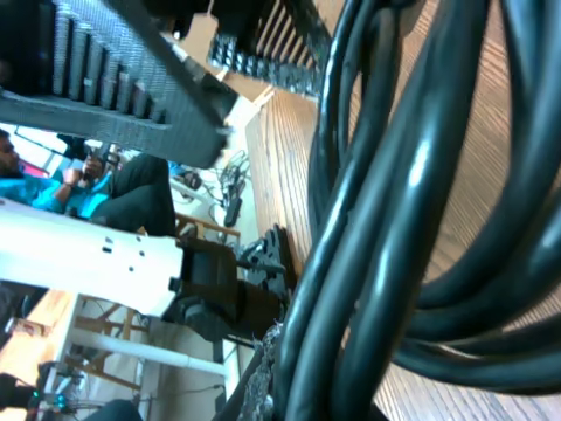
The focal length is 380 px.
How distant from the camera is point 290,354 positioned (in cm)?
7.7

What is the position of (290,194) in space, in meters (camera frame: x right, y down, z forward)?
(0.018, -0.026, 0.615)

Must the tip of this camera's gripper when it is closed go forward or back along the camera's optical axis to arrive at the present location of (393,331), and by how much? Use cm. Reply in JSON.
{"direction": "back", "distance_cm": 2.9}

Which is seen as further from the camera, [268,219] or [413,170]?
[268,219]

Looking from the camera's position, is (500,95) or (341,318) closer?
(341,318)

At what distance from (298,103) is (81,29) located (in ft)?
2.213

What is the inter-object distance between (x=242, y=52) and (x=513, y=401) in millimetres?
291

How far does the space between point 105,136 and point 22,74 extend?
0.028 m

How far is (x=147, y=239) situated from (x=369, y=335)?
1.139 feet

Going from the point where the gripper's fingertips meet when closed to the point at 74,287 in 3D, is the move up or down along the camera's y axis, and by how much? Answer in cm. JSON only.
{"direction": "down", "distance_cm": 3.4}

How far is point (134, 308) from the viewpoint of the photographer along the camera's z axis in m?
0.376

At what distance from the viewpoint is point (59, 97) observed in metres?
0.108

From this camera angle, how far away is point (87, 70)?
10.2 cm

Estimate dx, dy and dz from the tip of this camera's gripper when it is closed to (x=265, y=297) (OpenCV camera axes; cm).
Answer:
(-2.3, 6.5, 34.4)

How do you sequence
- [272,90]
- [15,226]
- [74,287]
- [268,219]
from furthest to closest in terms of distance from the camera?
[272,90] → [268,219] → [74,287] → [15,226]

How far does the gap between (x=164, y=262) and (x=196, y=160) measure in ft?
0.943

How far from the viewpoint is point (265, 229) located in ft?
2.059

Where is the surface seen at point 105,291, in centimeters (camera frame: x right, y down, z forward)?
(-15.9, 7.5, 36.2)

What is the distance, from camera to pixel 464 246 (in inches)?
13.25

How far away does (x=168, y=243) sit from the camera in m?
0.387

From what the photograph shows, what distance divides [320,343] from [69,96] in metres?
0.094

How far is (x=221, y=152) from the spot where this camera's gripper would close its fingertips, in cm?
5.5

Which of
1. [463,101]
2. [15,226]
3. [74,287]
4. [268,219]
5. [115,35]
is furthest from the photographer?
[268,219]

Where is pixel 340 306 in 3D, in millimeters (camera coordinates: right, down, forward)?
(12, 18, 71)

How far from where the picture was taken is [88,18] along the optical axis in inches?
3.63

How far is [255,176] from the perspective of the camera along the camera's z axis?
2.436 ft

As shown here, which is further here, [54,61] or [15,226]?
[15,226]
